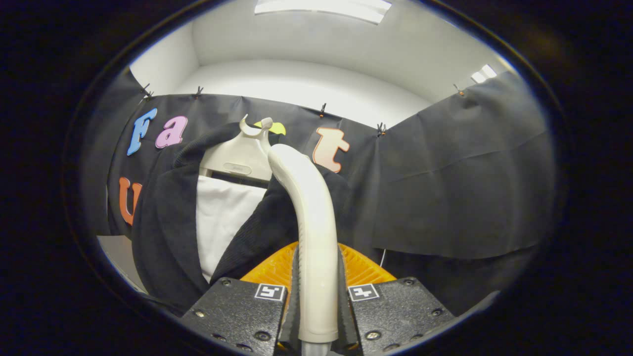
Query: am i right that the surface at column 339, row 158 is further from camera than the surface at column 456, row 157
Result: yep
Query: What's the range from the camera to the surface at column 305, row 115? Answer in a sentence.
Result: It's about 84.0 centimeters away.
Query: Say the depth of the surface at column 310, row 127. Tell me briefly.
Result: Close to 85.0 centimeters.
